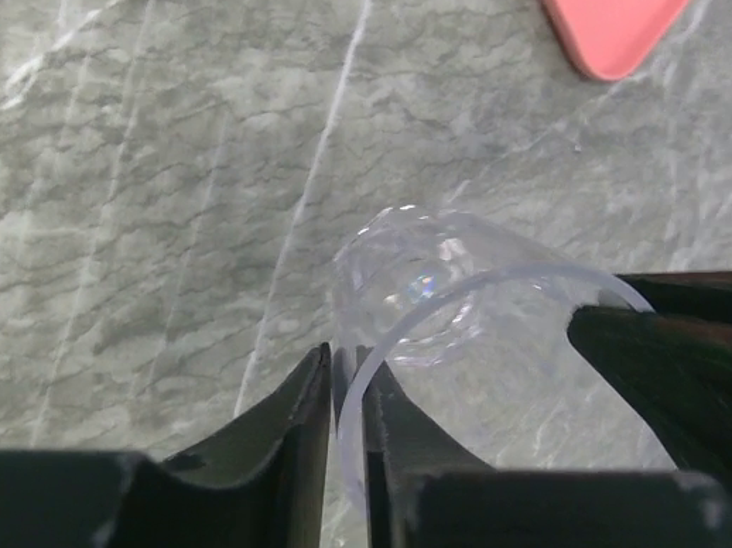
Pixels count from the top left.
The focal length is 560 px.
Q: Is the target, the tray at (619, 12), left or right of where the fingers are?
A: Right.
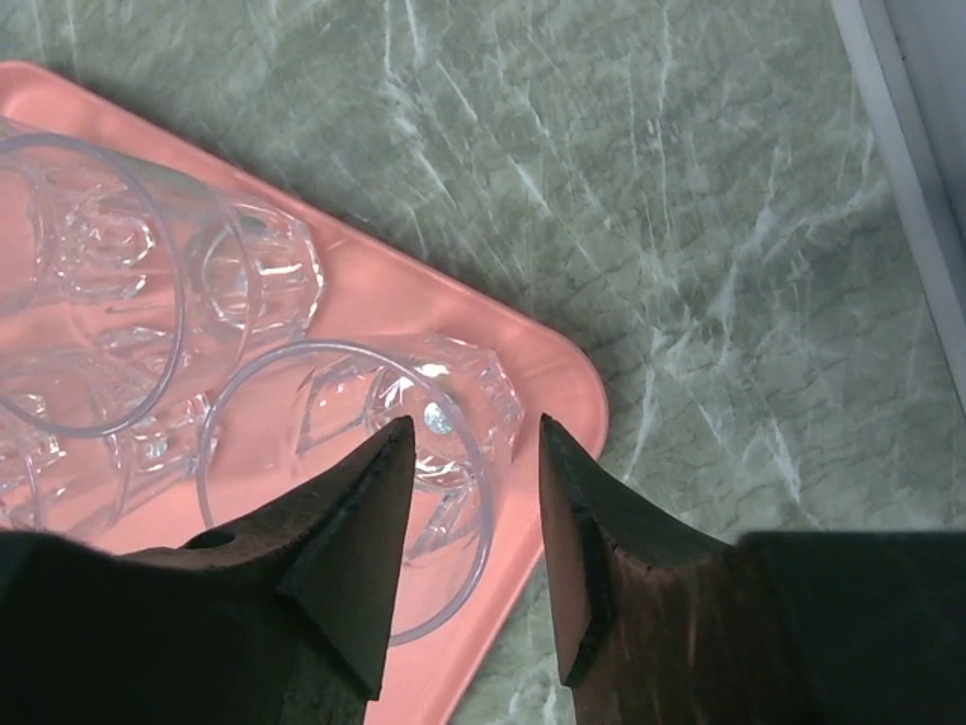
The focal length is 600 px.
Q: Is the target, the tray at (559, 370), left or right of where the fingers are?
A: Right.
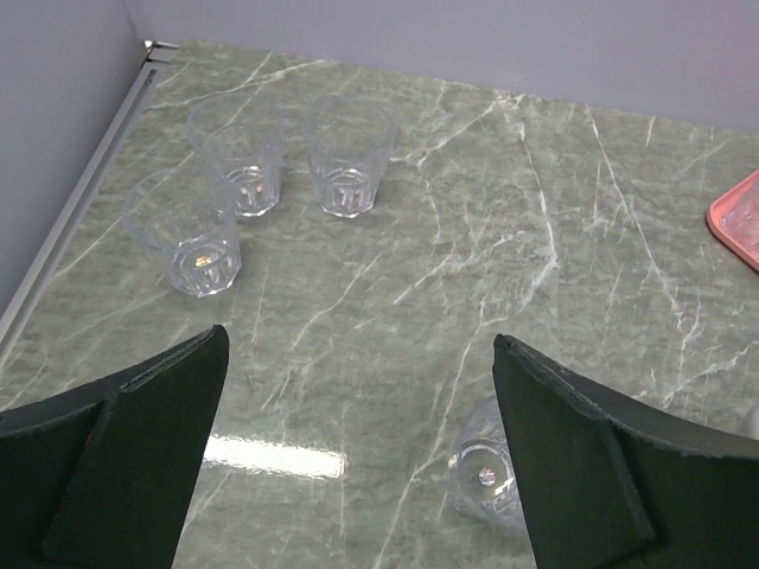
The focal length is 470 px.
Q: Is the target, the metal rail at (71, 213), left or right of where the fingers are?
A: Left.
